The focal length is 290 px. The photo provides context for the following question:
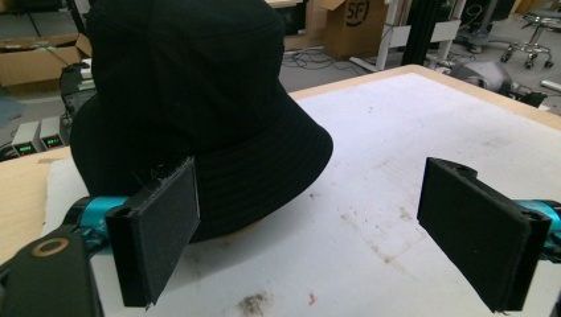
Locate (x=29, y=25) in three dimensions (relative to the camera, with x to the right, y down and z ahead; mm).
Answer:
(-2152, -1141, 2449)

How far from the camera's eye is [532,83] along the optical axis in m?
2.364

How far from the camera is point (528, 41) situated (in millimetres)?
2981

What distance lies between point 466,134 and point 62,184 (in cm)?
64.0

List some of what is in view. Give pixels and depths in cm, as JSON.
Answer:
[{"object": "cardboard box", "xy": [344, 25], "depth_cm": 246.4}]

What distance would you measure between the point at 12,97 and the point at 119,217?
2775 mm

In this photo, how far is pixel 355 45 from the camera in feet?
8.584

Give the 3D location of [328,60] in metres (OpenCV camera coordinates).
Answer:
(0.454, -0.934, 2.717)

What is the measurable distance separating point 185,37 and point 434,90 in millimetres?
623

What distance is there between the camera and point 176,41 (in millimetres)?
187

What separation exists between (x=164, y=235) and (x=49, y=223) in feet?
1.177

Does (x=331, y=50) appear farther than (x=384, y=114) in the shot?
Yes

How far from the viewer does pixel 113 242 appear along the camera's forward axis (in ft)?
0.216

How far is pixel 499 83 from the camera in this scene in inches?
69.25

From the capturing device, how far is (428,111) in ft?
1.852

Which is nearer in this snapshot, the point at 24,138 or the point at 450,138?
the point at 450,138

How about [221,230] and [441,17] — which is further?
[441,17]

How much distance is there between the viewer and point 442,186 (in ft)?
0.286
